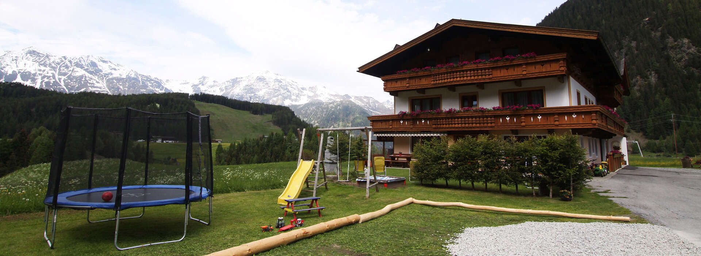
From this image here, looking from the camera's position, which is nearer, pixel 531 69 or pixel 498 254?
pixel 498 254

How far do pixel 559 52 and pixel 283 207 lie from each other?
66.1 ft

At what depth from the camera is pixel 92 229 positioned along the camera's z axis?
22.5 ft

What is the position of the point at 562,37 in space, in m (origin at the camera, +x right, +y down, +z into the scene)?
(12.55, -5.35, 19.56)

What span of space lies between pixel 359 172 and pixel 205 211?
36.6 feet

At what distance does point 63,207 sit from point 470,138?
1213cm

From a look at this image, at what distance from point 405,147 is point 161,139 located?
66.9 feet

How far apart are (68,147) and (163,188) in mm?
2336

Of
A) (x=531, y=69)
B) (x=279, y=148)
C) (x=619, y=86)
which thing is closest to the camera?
(x=531, y=69)

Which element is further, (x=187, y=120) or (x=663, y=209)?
(x=663, y=209)

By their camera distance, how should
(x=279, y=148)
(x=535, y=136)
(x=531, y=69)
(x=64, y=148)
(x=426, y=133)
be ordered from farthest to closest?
(x=279, y=148), (x=426, y=133), (x=531, y=69), (x=535, y=136), (x=64, y=148)

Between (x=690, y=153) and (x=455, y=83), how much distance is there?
76.8 m

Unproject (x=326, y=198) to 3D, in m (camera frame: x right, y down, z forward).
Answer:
(-0.82, 2.45, 11.51)

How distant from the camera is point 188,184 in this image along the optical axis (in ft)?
20.5

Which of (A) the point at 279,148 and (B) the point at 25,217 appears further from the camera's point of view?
(A) the point at 279,148

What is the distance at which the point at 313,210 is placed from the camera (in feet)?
30.5

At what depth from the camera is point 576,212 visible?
28.8ft

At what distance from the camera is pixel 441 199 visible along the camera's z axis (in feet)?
35.8

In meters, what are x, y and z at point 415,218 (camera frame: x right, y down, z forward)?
(1.56, 2.17, 7.96)

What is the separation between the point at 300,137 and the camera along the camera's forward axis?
14383 millimetres

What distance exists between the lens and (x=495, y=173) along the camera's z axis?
12180mm

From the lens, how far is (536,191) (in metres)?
12.4

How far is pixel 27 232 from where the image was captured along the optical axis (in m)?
6.47
